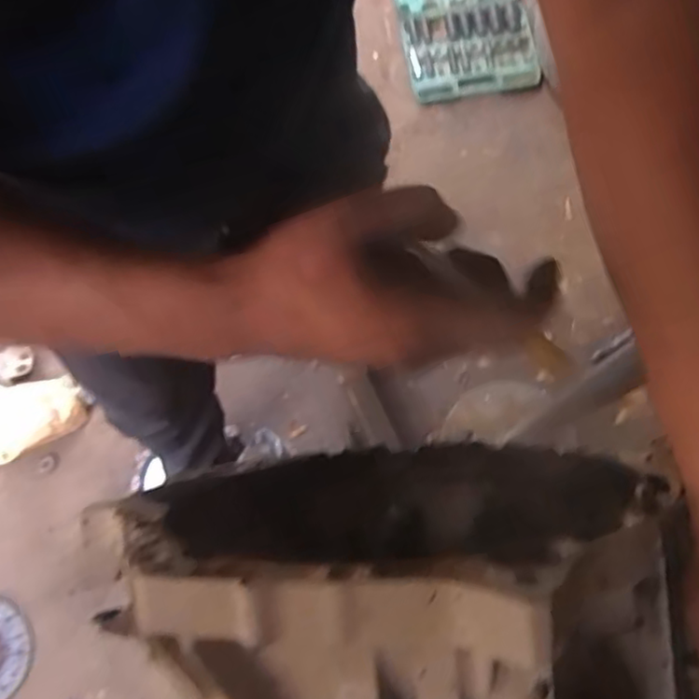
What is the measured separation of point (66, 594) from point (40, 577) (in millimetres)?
64

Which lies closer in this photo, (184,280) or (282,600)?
(282,600)

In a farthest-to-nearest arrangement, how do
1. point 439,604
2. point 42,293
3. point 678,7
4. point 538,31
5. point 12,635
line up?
point 538,31 > point 12,635 > point 42,293 > point 678,7 > point 439,604

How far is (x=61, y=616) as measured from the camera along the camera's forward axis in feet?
4.38

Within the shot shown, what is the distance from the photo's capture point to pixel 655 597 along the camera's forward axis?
0.945ft

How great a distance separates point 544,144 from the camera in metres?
1.50

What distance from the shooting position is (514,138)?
1.52m

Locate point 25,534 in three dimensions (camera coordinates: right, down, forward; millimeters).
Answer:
(-649, 376, 1404)

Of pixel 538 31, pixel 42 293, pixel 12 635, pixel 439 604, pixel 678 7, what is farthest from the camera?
pixel 538 31

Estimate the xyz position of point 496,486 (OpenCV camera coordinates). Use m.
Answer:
(0.123, 0.113, 0.526)

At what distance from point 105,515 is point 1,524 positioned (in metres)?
1.18

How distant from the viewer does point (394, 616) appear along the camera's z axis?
248 mm

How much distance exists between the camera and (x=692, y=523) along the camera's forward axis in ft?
0.97

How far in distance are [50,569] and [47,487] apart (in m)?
0.17

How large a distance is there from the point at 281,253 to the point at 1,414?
4.153ft

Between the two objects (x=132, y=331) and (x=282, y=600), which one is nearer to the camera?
(x=282, y=600)

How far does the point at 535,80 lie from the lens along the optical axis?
1.53 m

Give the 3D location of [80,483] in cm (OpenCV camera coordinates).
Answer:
(-55.3, 28.1, 143.1)

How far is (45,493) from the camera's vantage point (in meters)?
1.43

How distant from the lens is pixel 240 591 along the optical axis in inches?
10.31

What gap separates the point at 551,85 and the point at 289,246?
1.44 meters

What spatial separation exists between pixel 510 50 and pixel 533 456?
1.35 m
